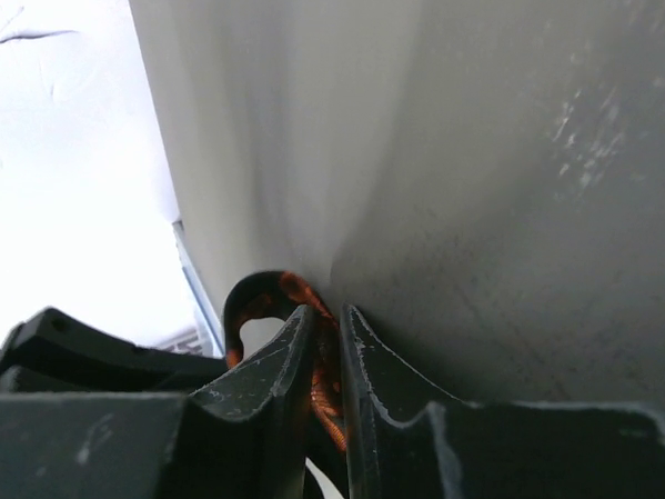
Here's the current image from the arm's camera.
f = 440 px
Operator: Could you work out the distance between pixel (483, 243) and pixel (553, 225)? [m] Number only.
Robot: 0.016
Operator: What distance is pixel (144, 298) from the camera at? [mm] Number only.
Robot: 697
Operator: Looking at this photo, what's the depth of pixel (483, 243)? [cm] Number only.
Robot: 8.0
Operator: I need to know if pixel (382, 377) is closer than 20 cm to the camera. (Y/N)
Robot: Y
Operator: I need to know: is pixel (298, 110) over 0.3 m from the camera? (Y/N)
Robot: N
